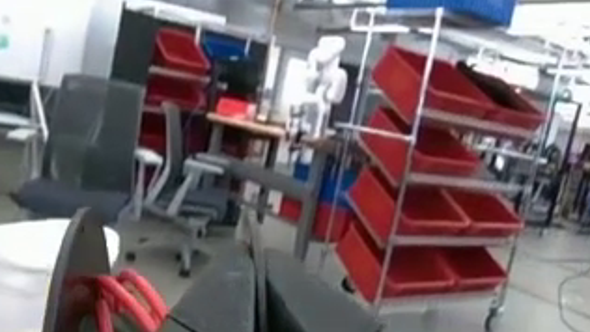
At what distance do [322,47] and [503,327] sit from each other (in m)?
2.15

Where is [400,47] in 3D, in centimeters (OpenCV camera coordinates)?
(54.4, -63.1, 334.1)

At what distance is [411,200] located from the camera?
135.48 inches

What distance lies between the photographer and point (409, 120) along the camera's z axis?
10.475 ft

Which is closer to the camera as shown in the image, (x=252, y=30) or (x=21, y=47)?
(x=21, y=47)

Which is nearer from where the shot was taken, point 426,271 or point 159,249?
point 426,271

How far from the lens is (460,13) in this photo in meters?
3.19

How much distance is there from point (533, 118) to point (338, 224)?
4.127 feet

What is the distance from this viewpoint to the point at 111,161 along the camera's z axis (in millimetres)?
3072

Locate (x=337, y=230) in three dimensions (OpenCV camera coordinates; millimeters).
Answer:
(232, 379, 3638)

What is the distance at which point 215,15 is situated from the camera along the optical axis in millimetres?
5644

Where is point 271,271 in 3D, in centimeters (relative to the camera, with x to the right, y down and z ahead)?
(-0.4, 1.6, 9.3)

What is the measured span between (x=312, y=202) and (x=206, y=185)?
2.454ft

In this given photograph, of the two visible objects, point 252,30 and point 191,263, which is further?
point 252,30

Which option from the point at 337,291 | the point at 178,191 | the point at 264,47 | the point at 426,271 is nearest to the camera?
the point at 337,291

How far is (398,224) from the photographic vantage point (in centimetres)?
325.8

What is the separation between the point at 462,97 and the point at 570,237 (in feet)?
11.18

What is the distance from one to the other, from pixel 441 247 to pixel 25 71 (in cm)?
328.5

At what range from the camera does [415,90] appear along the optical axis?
3.19 meters

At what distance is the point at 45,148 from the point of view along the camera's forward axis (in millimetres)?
3163

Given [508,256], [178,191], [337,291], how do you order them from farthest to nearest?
[508,256]
[178,191]
[337,291]

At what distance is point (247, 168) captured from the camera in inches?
154.08

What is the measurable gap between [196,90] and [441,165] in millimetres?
2291
